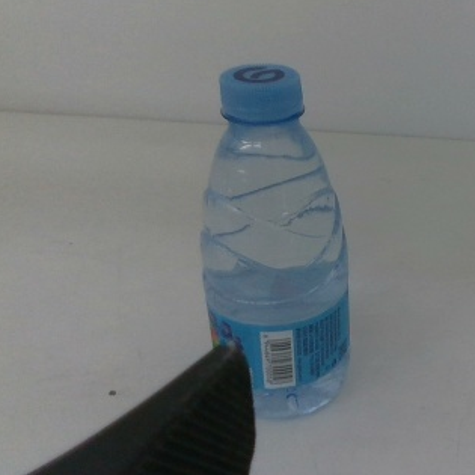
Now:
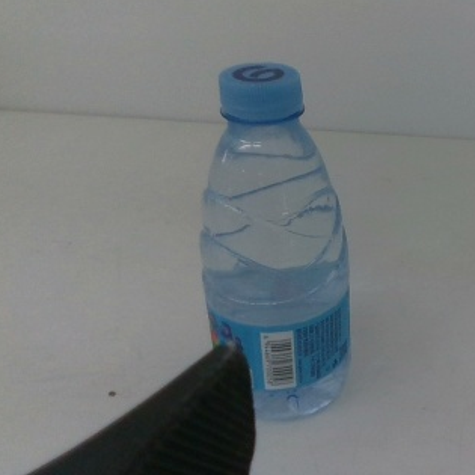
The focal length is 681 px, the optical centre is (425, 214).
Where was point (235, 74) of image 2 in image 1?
[236, 75]
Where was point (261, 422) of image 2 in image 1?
[261, 421]
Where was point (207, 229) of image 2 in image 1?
[207, 230]
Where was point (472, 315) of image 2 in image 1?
[471, 315]
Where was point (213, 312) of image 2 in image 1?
[213, 312]
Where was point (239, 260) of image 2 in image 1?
[239, 259]
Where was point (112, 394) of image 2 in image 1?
[112, 393]
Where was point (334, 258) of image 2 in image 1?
[333, 258]
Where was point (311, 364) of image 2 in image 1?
[310, 363]
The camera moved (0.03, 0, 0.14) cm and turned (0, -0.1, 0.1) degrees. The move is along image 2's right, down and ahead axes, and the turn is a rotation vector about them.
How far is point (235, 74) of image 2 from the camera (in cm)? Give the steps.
Same point in image 1: (236, 75)
Lens distortion: small
Without the rotation = (236, 75) rotated by (0, 0.1, -0.1) degrees = (237, 75)
Parallax in x = 237 - 235 = 2 px, too small to triangulate
Estimated depth ~ 26.1 cm
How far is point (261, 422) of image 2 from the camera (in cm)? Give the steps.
Same point in image 1: (261, 421)
Lens distortion: small
Without the rotation = (261, 421) rotated by (0, 0.1, -0.1) degrees = (263, 421)
Parallax in x = 263 - 261 = 2 px, too small to triangulate
Estimated depth ~ 33.3 cm
